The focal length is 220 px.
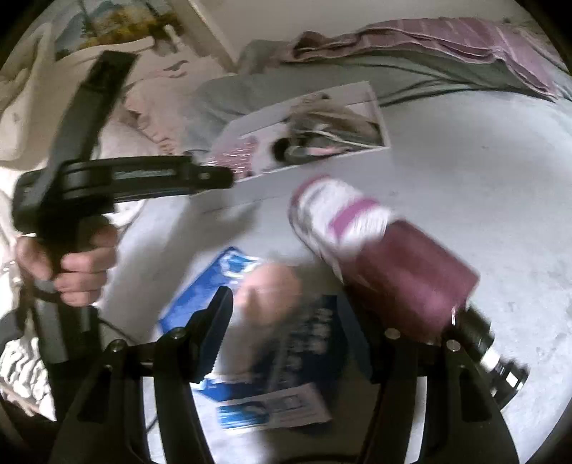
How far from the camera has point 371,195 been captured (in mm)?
186

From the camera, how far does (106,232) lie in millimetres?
114

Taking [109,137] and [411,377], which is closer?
[411,377]

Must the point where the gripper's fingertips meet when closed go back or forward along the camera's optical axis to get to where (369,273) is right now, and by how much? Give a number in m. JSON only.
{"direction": "back", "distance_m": 0.030}

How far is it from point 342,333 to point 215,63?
1.294 m

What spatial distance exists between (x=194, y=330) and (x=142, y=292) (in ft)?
0.846

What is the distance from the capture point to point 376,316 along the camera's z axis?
0.085 metres

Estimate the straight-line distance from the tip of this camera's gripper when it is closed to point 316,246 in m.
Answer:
0.036

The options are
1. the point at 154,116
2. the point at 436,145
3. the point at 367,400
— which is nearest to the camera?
the point at 367,400

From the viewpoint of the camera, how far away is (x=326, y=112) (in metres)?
0.202

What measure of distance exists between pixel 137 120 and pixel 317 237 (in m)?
0.924

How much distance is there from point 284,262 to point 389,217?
0.100 metres

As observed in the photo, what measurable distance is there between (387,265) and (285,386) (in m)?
0.094

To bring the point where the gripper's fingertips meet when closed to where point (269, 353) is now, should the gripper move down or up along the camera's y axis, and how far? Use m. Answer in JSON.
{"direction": "down", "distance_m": 0.043}

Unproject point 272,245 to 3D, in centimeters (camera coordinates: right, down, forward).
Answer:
(-1.0, 0.9, 20.3)

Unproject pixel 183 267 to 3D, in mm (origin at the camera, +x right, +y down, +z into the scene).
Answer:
(-123, 40, 250)

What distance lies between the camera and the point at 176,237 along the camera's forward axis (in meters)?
0.311

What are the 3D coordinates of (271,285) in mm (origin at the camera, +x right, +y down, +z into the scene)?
(-9, 38, 161)

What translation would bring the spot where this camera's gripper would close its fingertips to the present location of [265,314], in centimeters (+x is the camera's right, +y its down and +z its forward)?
(-1.4, 2.0, 2.1)

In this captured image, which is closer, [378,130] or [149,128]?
[378,130]

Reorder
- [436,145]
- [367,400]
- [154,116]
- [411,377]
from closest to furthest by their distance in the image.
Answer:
[411,377], [367,400], [436,145], [154,116]

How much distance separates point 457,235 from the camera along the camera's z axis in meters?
0.122

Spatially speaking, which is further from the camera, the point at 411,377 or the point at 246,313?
the point at 246,313

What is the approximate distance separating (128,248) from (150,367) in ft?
1.516

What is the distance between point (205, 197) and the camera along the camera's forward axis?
0.916ft

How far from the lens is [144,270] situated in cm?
30.3

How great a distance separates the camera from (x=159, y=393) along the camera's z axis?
4.4 cm
